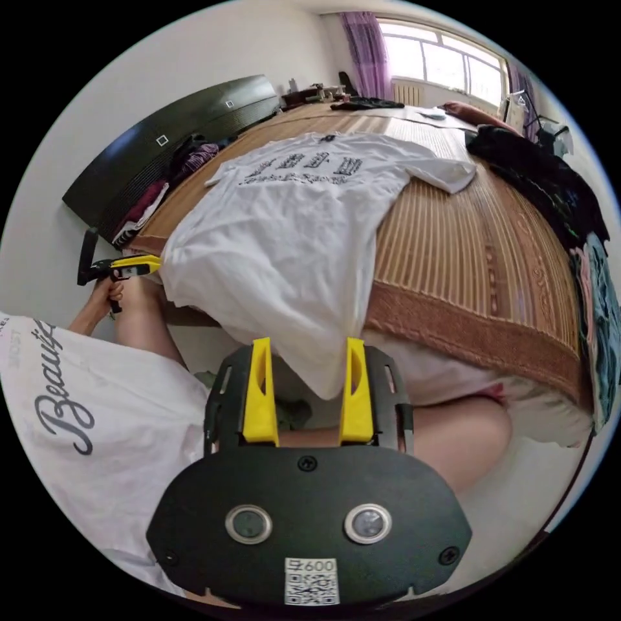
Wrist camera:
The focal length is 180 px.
- Compare the spot at (177,243) with the spot at (372,273): which one is closer to the camera?
Options: the spot at (372,273) | the spot at (177,243)
- the spot at (372,273)
- Compare the spot at (295,312) with the spot at (299,167): which one is closer to the camera?
Options: the spot at (299,167) | the spot at (295,312)
- the spot at (295,312)
- Compare the spot at (360,167) with the spot at (374,291): which one is closer to the camera?
Options: the spot at (360,167) | the spot at (374,291)
- the spot at (374,291)
- Could you work out the distance between the spot at (374,291) and the spot at (360,167)?
Options: 31.5 centimetres | 47.7 centimetres
- 31.5 centimetres
- Range to the spot at (449,446)?
Options: 1.7 centimetres | 12.7 centimetres | 6.5 centimetres | 3.4 centimetres
- 12.7 centimetres
- Now find how far the spot at (177,243) is from the spot at (295,312).
Options: 36.3 centimetres | 18.1 centimetres
- 36.3 centimetres
